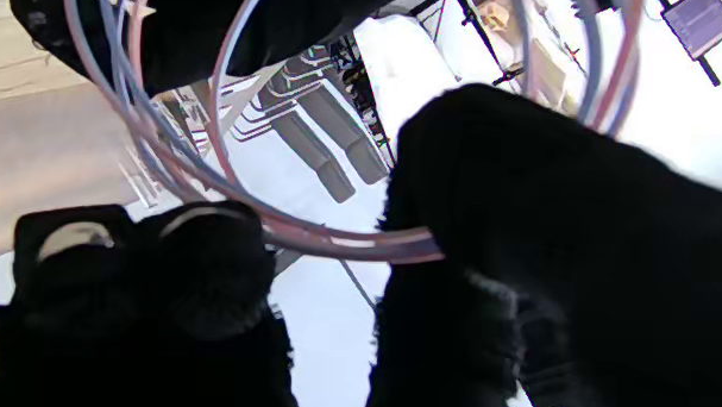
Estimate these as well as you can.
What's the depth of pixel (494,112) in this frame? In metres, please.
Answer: About 0.089 metres.
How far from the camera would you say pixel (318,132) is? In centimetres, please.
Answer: It's about 124.4 centimetres away.
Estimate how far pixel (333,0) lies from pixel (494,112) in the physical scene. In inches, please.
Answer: My estimate is 4.7 inches.
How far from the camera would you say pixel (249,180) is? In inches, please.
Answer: Estimated at 41.3 inches.
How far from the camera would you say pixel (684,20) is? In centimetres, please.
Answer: It's 323.5 centimetres away.
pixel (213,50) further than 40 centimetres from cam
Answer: No.
